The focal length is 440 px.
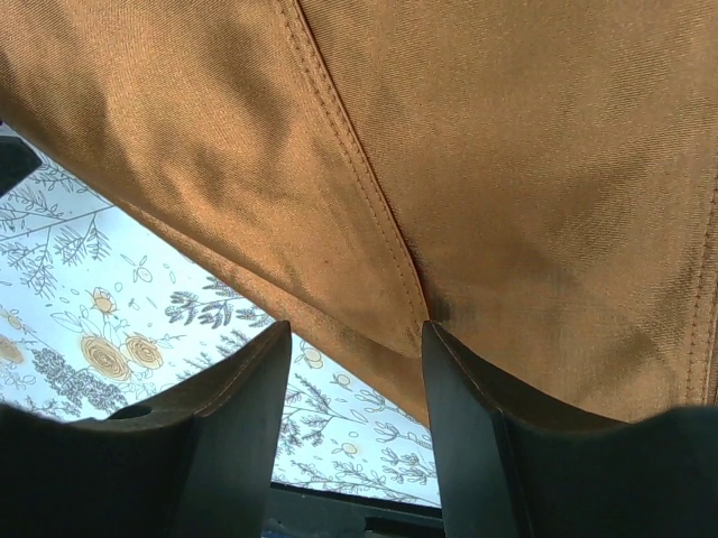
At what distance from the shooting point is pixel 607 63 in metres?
0.120

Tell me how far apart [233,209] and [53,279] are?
16.2 cm

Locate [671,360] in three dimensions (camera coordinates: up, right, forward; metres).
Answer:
(-0.031, 0.113, 0.157)

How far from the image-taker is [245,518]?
91 millimetres

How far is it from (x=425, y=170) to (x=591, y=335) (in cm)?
8.7

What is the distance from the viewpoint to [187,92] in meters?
0.159

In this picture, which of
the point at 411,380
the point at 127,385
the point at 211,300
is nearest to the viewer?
the point at 411,380

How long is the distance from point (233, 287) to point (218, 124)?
0.248ft

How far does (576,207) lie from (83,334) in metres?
0.294

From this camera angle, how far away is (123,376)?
29.5 cm

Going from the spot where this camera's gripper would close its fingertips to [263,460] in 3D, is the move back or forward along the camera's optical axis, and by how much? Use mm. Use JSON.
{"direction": "back", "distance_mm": 42}

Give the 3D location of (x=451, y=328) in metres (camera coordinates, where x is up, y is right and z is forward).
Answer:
(-0.023, 0.038, 0.182)

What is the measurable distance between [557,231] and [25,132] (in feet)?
0.729

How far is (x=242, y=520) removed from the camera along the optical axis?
89 mm

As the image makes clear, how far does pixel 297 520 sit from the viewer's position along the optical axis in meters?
0.320

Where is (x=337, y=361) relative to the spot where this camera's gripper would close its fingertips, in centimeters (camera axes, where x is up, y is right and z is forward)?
(-2.2, -0.9, 5.9)

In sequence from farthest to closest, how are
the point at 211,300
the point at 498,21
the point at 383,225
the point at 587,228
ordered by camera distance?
the point at 211,300 → the point at 383,225 → the point at 587,228 → the point at 498,21

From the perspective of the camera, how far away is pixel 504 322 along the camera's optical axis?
172mm

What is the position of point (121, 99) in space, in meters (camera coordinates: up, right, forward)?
(0.067, -0.091, 0.168)

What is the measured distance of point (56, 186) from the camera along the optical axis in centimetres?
22.0

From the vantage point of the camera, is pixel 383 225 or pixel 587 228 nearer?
pixel 587 228

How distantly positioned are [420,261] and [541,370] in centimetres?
6.7

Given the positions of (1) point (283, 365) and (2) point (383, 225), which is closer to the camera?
(1) point (283, 365)

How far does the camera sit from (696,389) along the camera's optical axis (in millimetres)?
159

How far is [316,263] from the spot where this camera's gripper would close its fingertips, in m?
0.041

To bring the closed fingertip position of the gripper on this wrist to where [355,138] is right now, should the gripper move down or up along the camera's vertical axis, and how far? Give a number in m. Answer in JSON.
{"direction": "up", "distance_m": 0.066}
